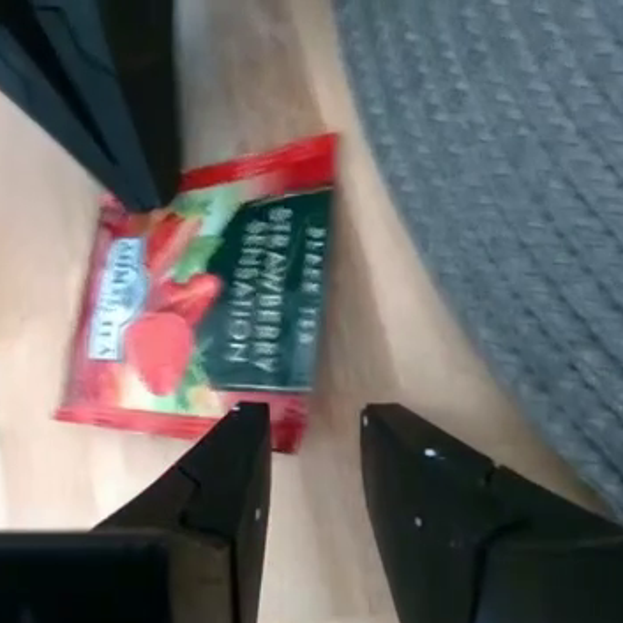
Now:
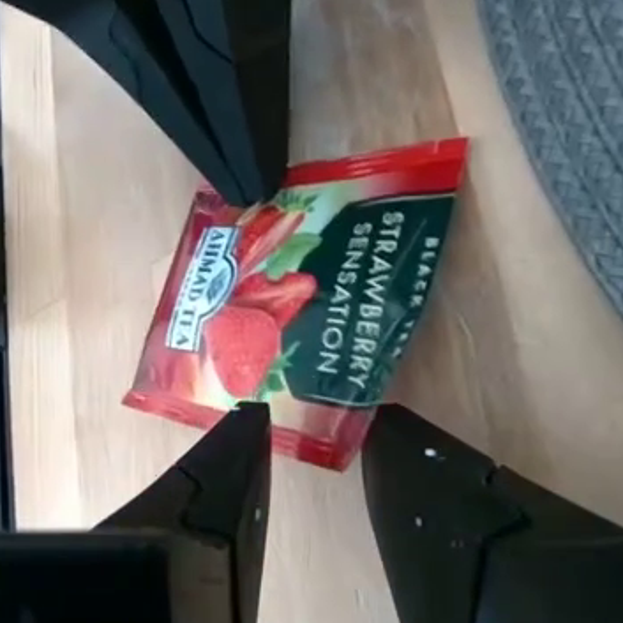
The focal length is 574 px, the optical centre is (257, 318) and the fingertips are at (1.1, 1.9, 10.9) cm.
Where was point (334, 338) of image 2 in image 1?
[241, 329]
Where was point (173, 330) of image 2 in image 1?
[95, 342]
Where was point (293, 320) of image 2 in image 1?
[203, 318]
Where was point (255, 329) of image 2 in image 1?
[169, 331]
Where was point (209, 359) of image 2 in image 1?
[130, 364]
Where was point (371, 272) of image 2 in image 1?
[268, 266]
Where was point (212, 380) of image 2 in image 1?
[135, 384]
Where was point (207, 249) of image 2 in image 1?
[118, 261]
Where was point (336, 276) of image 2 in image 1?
[235, 272]
